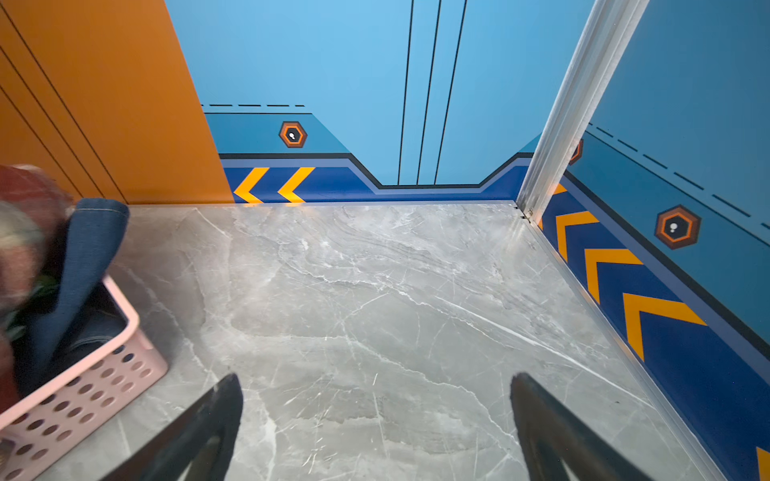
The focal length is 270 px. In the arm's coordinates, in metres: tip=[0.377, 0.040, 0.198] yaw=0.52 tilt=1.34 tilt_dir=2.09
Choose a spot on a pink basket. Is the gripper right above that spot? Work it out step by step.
Pink basket: at (78, 411)
Spot straight below the gripper: below the picture
Error right in the picture: about -0.244 m
Error up in the picture: about 0.044 m
Picture right, in the arm's axes = (cos(yaw), sin(yaw)) = (cos(0.52), sin(0.52)) = (0.868, 0.497)
Picture up, in the arm's axes = (-sin(yaw), cos(yaw)) = (-0.497, 0.868)
Move = error right * picture right + error up * picture up = -0.244 * (0.868, 0.497) + 0.044 * (-0.497, 0.868) = (-0.234, -0.083) m
New position = tip + move = (0.377, 0.040) + (-0.234, -0.083) = (0.143, -0.043) m
Length of the move = sqrt((-0.234)^2 + (-0.083)^2) = 0.248 m
Lined up (within 0.02 m)? 0.248 >= 0.02, so no
